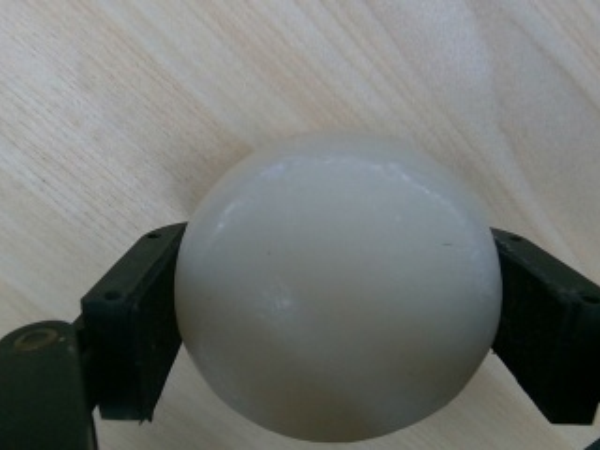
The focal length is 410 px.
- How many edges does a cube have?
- A cube has 12 edges.
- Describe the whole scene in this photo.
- A smooth, rounded, off-white object sits between two dark gripper jaws, one on each side. Behind it is a pale surface with diagonal wood grain. The lighting is soft, with faint shiny highlights on the object.
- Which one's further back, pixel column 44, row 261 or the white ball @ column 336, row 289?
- Pixel column 44, row 261, I'd say.
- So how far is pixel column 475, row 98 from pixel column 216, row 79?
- Roughly 7.1 centimeters.
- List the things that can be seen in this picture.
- Rounded off-white object, dark gripper jaws, pale wood-grain surface
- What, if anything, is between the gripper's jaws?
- A smooth, rounded whitish object
